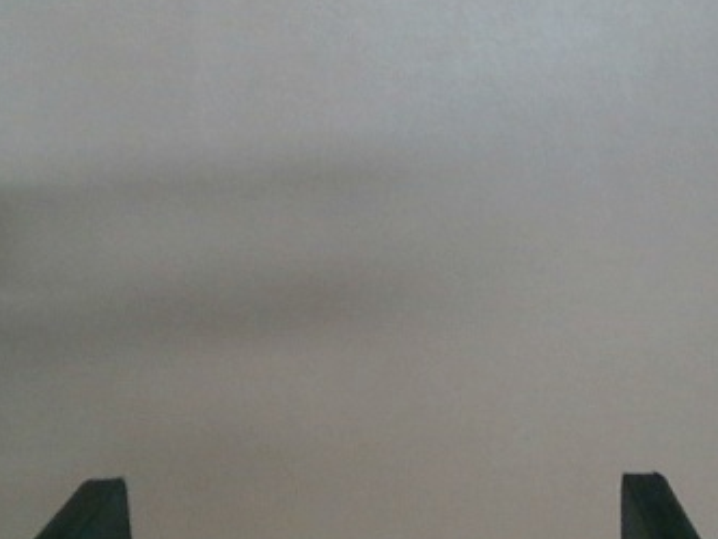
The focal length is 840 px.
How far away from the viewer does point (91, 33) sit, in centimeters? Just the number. 63.0
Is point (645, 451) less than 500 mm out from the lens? No
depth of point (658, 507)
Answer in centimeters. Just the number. 13.6
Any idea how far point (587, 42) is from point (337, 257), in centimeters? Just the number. 25.6
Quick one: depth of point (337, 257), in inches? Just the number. 26.0
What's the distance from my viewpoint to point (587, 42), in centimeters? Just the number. 61.6
